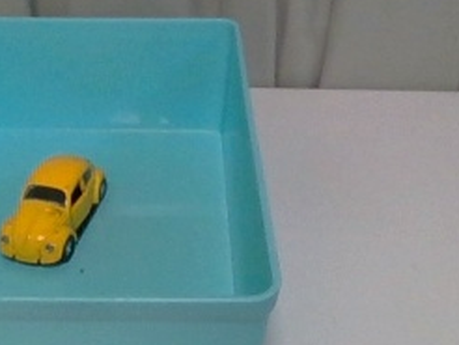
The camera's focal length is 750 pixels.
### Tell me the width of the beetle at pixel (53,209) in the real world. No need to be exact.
About 4 centimetres

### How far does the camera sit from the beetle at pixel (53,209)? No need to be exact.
About 47 centimetres

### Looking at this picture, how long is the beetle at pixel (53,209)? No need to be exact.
About 8 centimetres

